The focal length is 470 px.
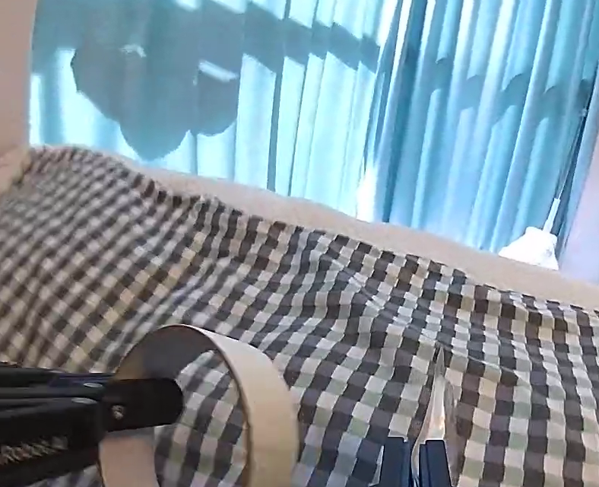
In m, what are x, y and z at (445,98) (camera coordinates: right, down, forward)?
(0.607, -0.659, 1.949)

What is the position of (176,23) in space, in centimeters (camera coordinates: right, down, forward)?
(-30.0, -50.3, 96.7)

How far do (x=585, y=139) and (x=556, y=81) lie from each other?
10.95 inches

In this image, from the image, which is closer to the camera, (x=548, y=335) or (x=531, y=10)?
(x=548, y=335)

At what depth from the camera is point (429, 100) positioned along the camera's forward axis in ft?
6.532

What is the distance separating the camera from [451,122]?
196.1 cm

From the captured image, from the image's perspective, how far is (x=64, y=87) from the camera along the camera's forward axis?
0.836 meters

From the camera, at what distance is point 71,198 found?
0.386m

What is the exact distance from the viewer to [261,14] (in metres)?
1.188

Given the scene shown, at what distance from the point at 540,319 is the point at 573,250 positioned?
1763 mm

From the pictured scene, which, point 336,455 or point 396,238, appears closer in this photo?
point 336,455

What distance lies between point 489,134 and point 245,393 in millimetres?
2001

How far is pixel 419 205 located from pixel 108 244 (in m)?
1.945

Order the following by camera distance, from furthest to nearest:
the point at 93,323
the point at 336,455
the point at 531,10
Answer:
the point at 531,10 > the point at 93,323 > the point at 336,455

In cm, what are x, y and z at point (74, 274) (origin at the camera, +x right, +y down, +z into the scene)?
(-17.1, 1.5, 32.4)

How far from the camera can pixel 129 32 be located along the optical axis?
919mm

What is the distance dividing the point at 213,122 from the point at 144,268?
872 millimetres

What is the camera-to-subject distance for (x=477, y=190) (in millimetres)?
1974

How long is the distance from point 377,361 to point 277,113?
1256 millimetres

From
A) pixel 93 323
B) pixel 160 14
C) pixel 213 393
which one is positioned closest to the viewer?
pixel 213 393

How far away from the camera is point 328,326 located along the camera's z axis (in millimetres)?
252

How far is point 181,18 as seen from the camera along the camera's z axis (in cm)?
96.6
